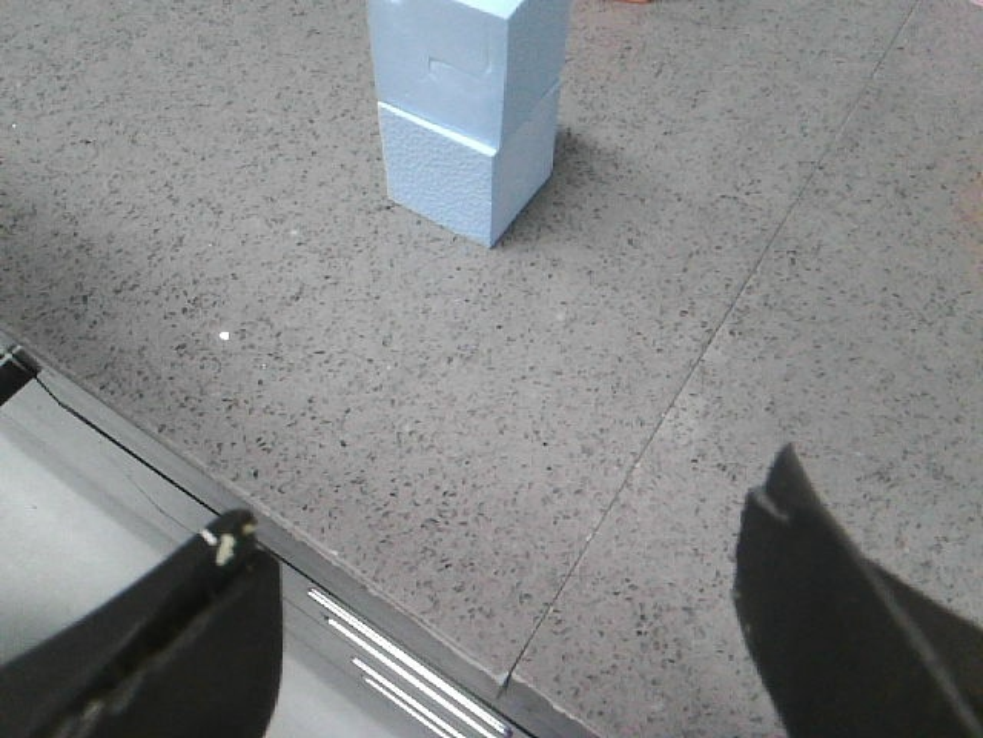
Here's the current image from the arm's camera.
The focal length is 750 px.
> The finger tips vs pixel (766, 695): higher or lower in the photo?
higher
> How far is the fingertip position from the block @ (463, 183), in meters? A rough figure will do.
0.24
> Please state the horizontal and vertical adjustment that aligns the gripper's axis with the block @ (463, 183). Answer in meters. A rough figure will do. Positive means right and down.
(-0.02, -0.02)
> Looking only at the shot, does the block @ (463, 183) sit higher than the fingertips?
yes
